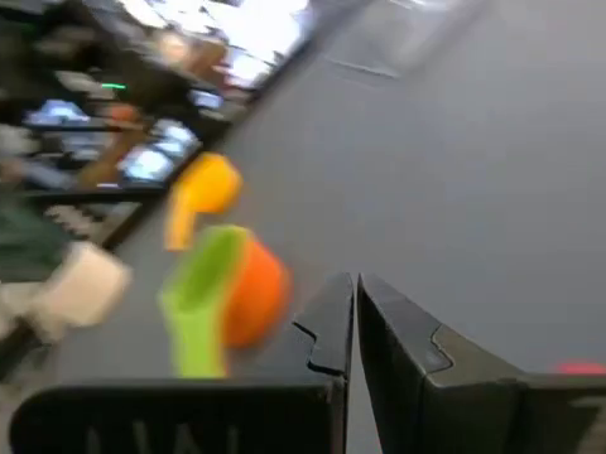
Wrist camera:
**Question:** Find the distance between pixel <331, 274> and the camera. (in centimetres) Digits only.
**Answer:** 28.8

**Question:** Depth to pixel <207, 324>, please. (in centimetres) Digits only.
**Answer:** 26.5

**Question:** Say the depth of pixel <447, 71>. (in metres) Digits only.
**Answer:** 0.360

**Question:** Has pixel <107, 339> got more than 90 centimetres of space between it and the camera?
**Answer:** no

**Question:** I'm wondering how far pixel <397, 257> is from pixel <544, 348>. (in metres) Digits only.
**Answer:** 0.103

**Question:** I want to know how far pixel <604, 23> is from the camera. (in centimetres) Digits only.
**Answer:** 27.6

